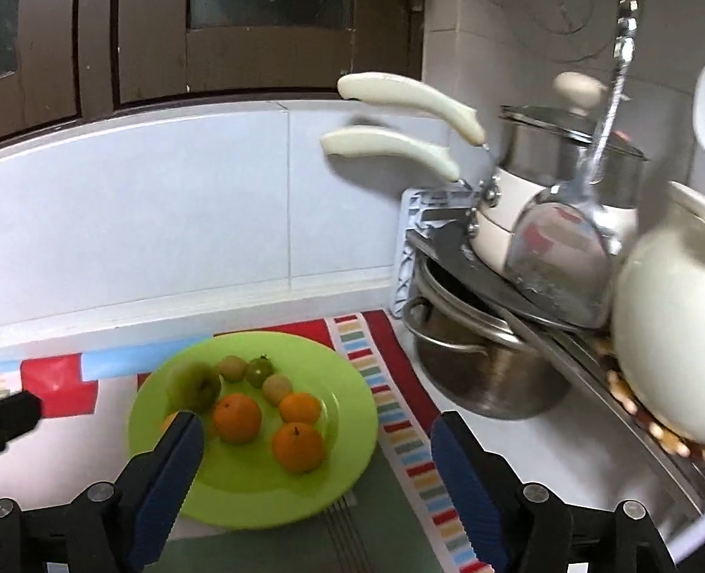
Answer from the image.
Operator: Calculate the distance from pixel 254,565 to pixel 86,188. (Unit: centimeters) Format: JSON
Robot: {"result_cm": 35.3}
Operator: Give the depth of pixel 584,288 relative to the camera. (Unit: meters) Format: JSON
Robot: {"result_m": 0.228}
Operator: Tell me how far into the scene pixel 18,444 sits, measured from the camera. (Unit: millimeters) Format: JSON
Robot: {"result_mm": 233}
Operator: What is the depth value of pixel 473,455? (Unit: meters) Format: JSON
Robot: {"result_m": 0.088}
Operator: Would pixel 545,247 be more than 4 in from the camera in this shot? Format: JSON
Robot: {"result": true}
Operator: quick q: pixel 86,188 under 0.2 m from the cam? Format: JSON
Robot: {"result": false}
